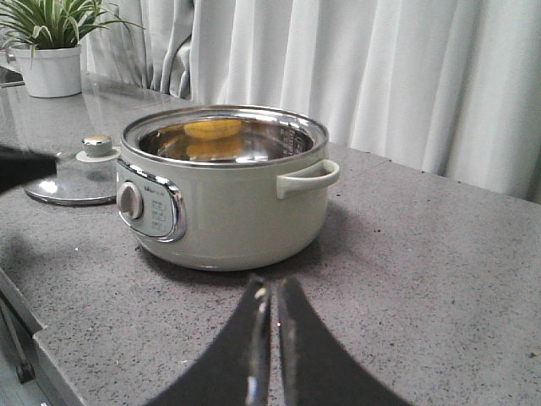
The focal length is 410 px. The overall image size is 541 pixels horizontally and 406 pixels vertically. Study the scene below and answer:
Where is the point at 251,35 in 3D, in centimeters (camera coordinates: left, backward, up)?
(5.1, -94.5, 36.1)

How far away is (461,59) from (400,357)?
500 mm

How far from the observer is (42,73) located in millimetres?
1130

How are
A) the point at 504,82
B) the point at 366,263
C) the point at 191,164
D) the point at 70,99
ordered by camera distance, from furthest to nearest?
the point at 70,99, the point at 504,82, the point at 366,263, the point at 191,164

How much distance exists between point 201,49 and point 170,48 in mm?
159

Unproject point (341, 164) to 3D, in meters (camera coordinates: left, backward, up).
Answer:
(-0.124, -0.751, 0.054)

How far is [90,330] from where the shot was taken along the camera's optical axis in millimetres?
373

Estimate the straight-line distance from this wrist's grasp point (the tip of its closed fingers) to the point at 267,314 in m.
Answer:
0.27

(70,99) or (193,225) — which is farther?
(70,99)

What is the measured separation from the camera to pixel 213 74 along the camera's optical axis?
1.08 metres

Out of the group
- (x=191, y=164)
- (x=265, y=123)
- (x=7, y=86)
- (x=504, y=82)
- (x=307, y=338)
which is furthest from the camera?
(x=7, y=86)

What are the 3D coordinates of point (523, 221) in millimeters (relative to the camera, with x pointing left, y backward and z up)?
(-341, -571, -37)

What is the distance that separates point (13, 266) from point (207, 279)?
216 millimetres

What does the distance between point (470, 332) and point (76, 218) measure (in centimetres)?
48.6

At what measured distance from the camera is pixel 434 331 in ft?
1.24

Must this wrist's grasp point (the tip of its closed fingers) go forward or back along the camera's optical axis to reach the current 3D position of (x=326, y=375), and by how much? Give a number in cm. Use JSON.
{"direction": "back", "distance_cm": 4.7}

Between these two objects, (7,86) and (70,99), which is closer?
(70,99)

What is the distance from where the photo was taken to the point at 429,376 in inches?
13.07

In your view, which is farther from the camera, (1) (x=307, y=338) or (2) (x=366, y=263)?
(2) (x=366, y=263)

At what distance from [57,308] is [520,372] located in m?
0.41

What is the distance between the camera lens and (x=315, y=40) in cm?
82.6

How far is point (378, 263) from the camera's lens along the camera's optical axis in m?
0.47

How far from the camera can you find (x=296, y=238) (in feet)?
1.45

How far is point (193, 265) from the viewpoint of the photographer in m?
0.43

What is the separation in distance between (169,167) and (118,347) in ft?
0.53

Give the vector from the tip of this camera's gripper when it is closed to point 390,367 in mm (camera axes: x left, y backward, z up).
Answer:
(-95, -222, -109)

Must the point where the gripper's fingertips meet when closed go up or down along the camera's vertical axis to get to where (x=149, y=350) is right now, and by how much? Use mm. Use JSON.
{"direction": "down", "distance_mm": 100}
